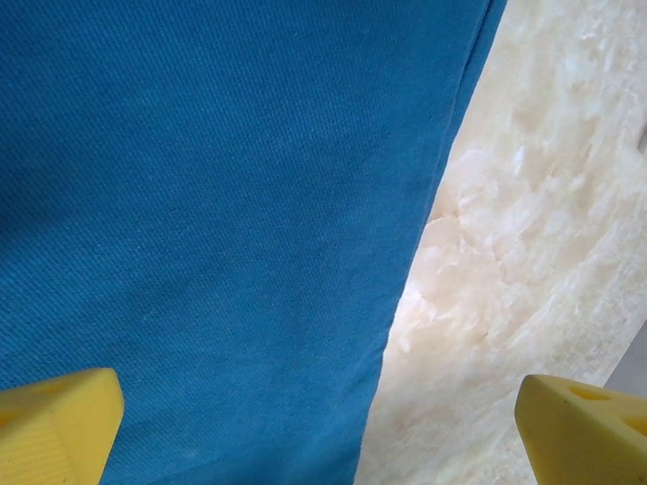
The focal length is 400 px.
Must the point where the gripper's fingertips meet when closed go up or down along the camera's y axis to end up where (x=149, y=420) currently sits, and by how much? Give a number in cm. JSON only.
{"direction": "down", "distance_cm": 3.4}

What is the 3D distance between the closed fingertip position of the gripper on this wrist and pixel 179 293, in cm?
7.0

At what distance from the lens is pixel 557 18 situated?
0.646 ft

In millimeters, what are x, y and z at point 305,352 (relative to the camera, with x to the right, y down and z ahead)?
(-5, 50, 188)

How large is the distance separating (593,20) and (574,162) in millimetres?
86

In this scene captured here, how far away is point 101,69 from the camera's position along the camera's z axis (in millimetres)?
106

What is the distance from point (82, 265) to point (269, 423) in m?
0.122

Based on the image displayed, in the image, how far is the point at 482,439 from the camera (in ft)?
1.301

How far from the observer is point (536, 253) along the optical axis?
0.290m

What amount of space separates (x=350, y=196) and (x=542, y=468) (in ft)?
0.361

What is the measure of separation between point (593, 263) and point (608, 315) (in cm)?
12.7

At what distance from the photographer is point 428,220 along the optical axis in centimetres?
21.2

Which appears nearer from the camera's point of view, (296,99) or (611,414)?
(611,414)

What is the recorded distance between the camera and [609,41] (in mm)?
226

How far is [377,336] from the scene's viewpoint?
218 mm

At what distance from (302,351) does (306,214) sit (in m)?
0.069

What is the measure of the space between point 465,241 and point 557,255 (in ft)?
0.398

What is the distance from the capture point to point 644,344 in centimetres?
56.2

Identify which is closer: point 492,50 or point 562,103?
point 492,50

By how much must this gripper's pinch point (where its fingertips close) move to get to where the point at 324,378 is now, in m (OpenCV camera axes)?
(0.003, 0.034, 0.111)

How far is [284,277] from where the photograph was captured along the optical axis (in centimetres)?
16.2

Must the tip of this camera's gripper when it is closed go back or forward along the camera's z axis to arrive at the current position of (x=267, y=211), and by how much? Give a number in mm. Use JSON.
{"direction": "forward", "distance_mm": 53}

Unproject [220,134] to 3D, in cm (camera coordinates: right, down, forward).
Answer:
(-3.1, -3.6, 12.8)

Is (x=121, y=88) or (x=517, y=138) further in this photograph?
(x=517, y=138)

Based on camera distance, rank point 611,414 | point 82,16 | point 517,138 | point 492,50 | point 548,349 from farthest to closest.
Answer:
point 548,349, point 517,138, point 492,50, point 82,16, point 611,414

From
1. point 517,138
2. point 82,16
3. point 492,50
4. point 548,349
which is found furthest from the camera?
point 548,349

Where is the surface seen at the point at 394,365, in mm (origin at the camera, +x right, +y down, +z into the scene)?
(50, 77, 256)
